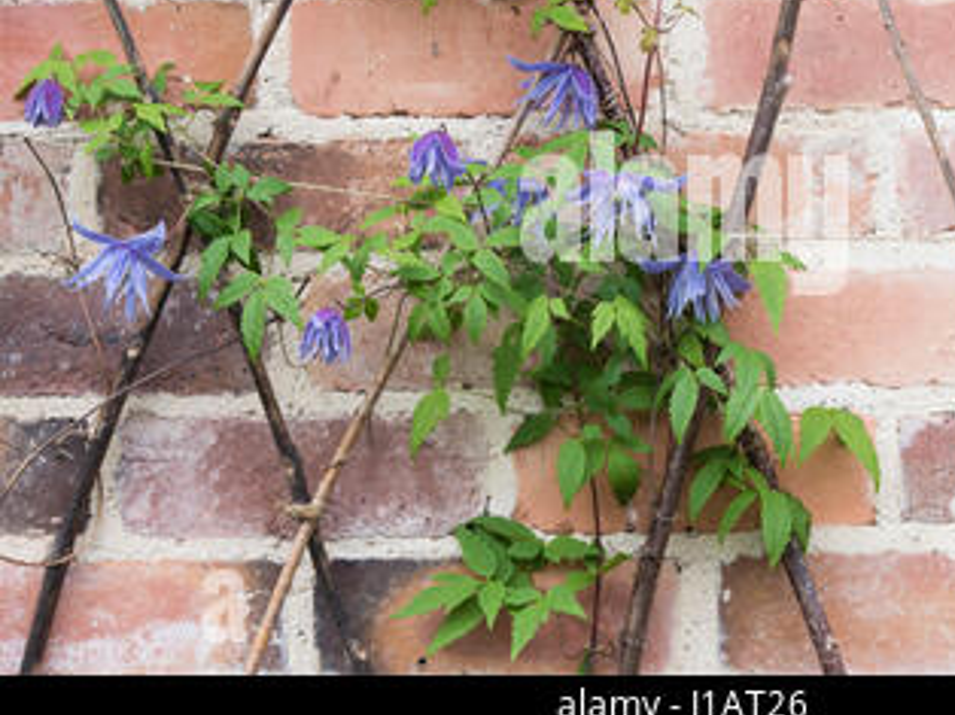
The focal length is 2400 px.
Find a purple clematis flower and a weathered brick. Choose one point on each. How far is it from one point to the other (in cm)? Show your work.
Purple clematis flower: pixel (126, 266), depth ≈ 136.0 cm
Weathered brick: pixel (260, 491), depth ≈ 142.1 cm
Offset in the image plane ≈ 14.9 cm
Depth offset = 142.1 − 136.0 = 6.1 cm
Distance = √(offset in the image plane² + depth offset²) = √(14.9² + 6.1²) = 16.1 cm
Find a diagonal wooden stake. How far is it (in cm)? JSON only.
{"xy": [177, 260], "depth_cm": 142.6}
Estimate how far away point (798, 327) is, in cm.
141.3
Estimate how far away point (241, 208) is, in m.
1.431
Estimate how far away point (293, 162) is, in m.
1.429
